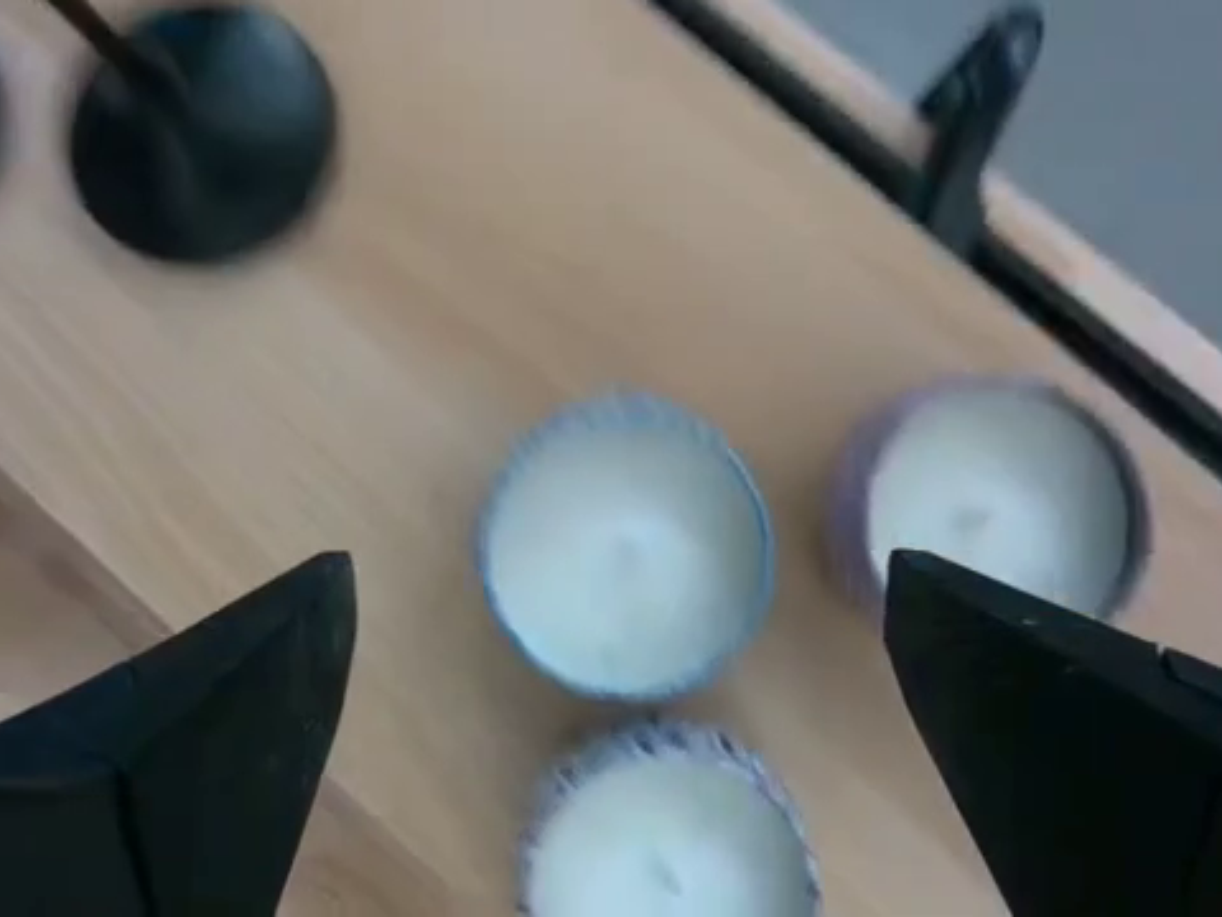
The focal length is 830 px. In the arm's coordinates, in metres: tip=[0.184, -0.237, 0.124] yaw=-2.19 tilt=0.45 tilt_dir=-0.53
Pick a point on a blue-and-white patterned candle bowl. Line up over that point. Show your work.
Blue-and-white patterned candle bowl: pixel (625, 548)
Going straight down, the gripper lands at: (624, 570)
Error right in the picture ≈ -0.001 m
Error up in the picture ≈ 0.004 m
Picture right, in the arm's axes = (cos(yaw), sin(yaw)) = (cos(-2.19), sin(-2.19)) = (-0.580, -0.814)
Picture up, in the arm's axes = (-sin(yaw), cos(yaw)) = (0.814, -0.580)
Move = error right * picture right + error up * picture up = -0.001 * (-0.580, -0.814) + 0.004 * (0.814, -0.580) = (0.004, -0.002) m
Goal = tip + move = (0.184, -0.237) + (0.004, -0.002) = (0.188, -0.239) m
Length of the move = sqrt(0.004^2 + (-0.002)^2) = 0.004 m
Already lined up (within 0.02 m)? 0.004 < 0.02, so yes
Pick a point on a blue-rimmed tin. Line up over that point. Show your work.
Blue-rimmed tin: pixel (642, 411)
Going straight down, the gripper lands at: (624, 570)
Error right in the picture ≈ 0.003 m
Error up in the picture ≈ 0.033 m
Picture right, in the arm's axes = (cos(yaw), sin(yaw)) = (cos(-2.19), sin(-2.19)) = (-0.580, -0.814)
Picture up, in the arm's axes = (-sin(yaw), cos(yaw)) = (0.814, -0.580)
Move = error right * picture right + error up * picture up = 0.003 * (-0.580, -0.814) + 0.033 * (0.814, -0.580) = (0.025, -0.022) m
Goal = tip + move = (0.184, -0.237) + (0.025, -0.022) = (0.209, -0.259) m
Length of the move = sqrt(0.025^2 + (-0.022)^2) = 0.033 m
Already lined up (within 0.02 m)? 0.033 >= 0.02, so no
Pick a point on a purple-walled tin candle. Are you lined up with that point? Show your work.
Purple-walled tin candle: pixel (986, 480)
Going straight down, the gripper lands at: (624, 570)
Error right in the picture ≈ 0.076 m
Error up in the picture ≈ 0.020 m
Picture right, in the arm's axes = (cos(yaw), sin(yaw)) = (cos(-2.19), sin(-2.19)) = (-0.580, -0.814)
Picture up, in the arm's axes = (-sin(yaw), cos(yaw)) = (0.814, -0.580)
Move = error right * picture right + error up * picture up = 0.076 * (-0.580, -0.814) + 0.020 * (0.814, -0.580) = (-0.028, -0.073) m
Goal = tip + move = (0.184, -0.237) + (-0.028, -0.073) = (0.156, -0.310) m
Length of the move = sqrt((-0.028)^2 + (-0.073)^2) = 0.078 m
Lined up (within 0.02 m)? 0.078 >= 0.02, so no
